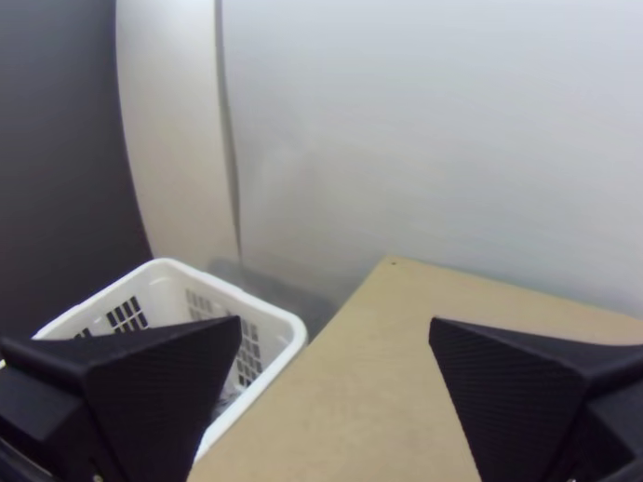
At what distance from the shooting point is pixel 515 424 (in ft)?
0.182

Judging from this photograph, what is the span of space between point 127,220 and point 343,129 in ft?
3.028

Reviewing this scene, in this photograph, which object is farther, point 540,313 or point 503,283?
point 503,283

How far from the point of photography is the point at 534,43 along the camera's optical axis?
32.1 cm

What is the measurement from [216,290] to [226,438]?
0.290 meters

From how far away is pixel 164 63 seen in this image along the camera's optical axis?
712 mm

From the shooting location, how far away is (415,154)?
19.53 inches

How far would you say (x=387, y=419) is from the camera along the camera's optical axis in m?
0.297

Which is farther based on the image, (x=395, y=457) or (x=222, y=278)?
(x=222, y=278)

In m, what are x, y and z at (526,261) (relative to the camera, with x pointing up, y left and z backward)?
(-0.035, -0.347, -0.466)

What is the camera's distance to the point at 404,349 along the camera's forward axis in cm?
38.6

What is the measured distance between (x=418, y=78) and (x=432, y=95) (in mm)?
34

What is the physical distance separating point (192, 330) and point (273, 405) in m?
0.295

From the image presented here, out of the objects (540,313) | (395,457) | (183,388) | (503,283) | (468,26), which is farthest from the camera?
(503,283)

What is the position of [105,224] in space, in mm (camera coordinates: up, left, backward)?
(60, 776, -965)

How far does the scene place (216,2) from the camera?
544 millimetres

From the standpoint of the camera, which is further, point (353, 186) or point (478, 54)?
point (353, 186)

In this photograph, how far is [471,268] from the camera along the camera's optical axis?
0.523m

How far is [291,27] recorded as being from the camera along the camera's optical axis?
496 mm

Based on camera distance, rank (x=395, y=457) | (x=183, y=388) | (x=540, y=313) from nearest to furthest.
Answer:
1. (x=183, y=388)
2. (x=395, y=457)
3. (x=540, y=313)

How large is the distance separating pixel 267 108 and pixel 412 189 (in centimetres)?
32.8

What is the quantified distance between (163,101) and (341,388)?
85.4cm

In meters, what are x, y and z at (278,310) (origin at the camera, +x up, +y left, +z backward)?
(-0.105, 0.065, -0.476)
